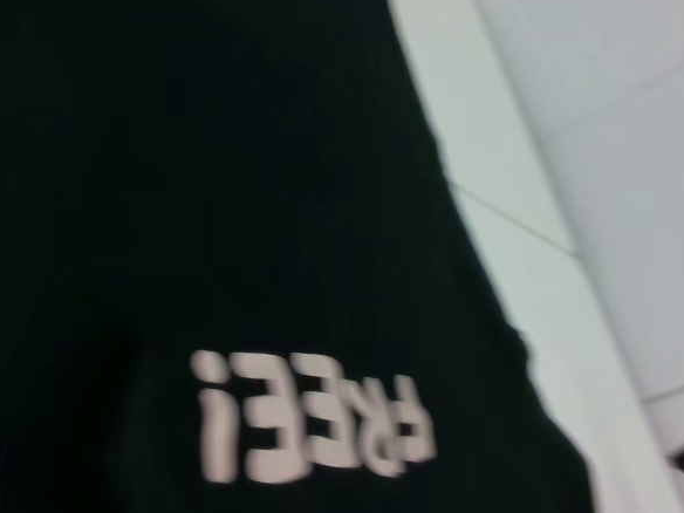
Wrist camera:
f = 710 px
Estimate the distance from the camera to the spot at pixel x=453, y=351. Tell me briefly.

0.452 m from the camera.

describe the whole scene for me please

a piece of very dark cloth, maybe a shirt, fills most of the view, with pale letters near the bottom that look mirrored or upside down. to the right there's a white surface with thin lines like tile or panel seams. the whole picture is pretty blurry.

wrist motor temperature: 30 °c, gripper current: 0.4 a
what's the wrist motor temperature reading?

30 °c

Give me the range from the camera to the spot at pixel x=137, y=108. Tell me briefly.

Close to 0.302 m.

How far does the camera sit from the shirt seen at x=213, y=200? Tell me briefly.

Estimated at 0.317 m.

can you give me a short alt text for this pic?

a blurry close-up of dark fabric with pale pink lettering, lying against a white tiled surface.

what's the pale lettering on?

on the dark fabric

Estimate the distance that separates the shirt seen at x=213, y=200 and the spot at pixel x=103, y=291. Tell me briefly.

roughly 0.086 m

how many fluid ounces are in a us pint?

16 fluid ounces

